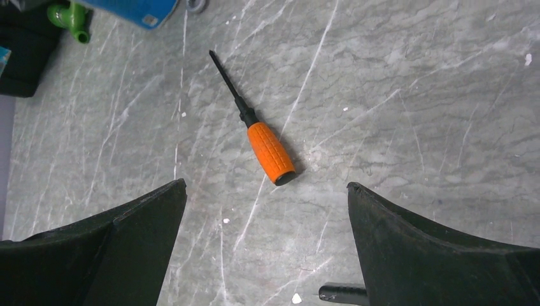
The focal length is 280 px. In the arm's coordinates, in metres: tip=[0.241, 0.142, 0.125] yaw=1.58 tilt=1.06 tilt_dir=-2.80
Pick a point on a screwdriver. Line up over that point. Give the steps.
Screwdriver: at (270, 153)
Where the gripper would land: (333, 183)
Offset right in the image: about -0.049 m
Offset up in the image: about 0.027 m
Image right, in the arm's axes = (cos(yaw), sin(yaw)) = (cos(1.58), sin(1.58)) = (-0.009, 1.000)
Image up, in the arm's axes = (-sin(yaw), cos(yaw)) = (-1.000, -0.009)
Move = offset right * image right + offset up * image up = -0.049 * (-0.009, 1.000) + 0.027 * (-1.000, -0.009) = (-0.027, -0.049) m
Target = tip + move = (0.241, 0.142) + (-0.027, -0.049) = (0.214, 0.093) m
Length of the move = sqrt((-0.027)^2 + (-0.049)^2) = 0.056 m
Lined up before moving (within 0.02 m)? 0.056 >= 0.02, so no
